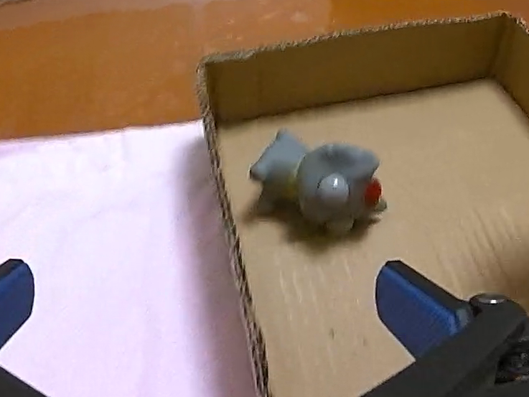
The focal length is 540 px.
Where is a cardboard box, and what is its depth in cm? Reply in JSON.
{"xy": [507, 195], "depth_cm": 30.9}
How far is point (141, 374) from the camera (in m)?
0.27
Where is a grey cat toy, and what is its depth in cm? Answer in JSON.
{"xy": [332, 186], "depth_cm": 27.4}
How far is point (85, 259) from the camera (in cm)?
32.3
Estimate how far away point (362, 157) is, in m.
0.27
